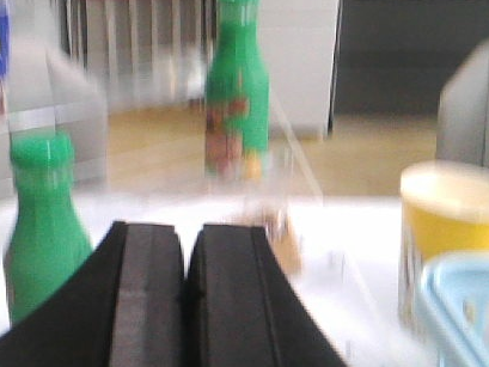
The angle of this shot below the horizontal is 25 deg.
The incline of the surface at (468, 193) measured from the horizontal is 7 deg.
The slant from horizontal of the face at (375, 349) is 0 deg.
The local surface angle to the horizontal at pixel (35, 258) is 69 deg.
